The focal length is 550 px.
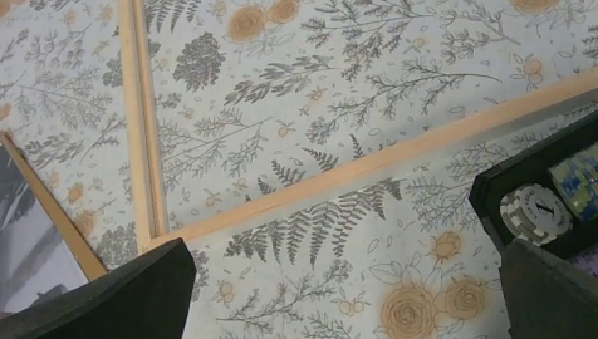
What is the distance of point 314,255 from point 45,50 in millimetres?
434

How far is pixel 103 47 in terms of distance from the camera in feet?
2.005

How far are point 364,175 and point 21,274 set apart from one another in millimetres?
360

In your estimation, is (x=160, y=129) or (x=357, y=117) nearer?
(x=357, y=117)

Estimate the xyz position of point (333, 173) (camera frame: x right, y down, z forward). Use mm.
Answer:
(27, 4, 421)

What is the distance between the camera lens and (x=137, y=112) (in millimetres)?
549

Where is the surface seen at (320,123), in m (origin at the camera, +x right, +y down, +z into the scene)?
(0.019, -0.038, 0.456)

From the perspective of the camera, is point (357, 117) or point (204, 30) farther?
point (204, 30)

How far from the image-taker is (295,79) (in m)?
0.482

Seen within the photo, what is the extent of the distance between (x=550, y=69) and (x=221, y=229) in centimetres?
28.2

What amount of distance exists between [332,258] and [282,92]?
0.520 feet

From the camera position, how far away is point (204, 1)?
56.5 cm

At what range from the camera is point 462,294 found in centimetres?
36.1

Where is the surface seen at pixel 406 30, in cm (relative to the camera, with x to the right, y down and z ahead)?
(9.0, -11.5, 44.8)

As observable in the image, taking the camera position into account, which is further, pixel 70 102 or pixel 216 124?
pixel 70 102

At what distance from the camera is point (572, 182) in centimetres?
29.3

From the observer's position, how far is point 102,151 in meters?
0.561

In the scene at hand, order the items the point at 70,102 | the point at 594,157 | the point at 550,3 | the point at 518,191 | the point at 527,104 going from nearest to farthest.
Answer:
1. the point at 594,157
2. the point at 518,191
3. the point at 527,104
4. the point at 550,3
5. the point at 70,102

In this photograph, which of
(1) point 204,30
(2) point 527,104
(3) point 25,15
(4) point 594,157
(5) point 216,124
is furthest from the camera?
(3) point 25,15

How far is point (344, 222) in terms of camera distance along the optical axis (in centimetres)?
41.8

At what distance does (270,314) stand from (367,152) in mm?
147

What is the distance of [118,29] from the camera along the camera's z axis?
1.940 ft

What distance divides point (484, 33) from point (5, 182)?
0.506 meters
